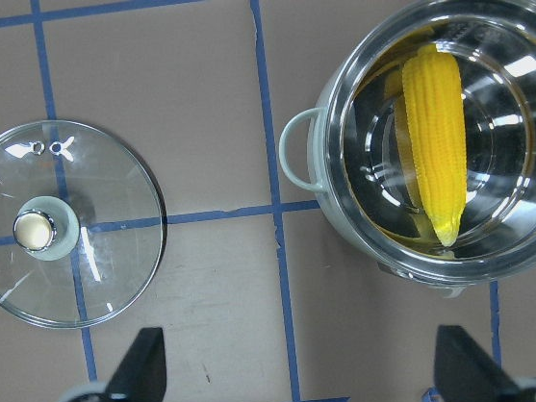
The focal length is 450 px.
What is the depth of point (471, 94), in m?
0.451
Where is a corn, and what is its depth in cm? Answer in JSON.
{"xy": [430, 74], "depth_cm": 41.0}
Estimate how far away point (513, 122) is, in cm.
43.5
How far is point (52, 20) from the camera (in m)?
0.488
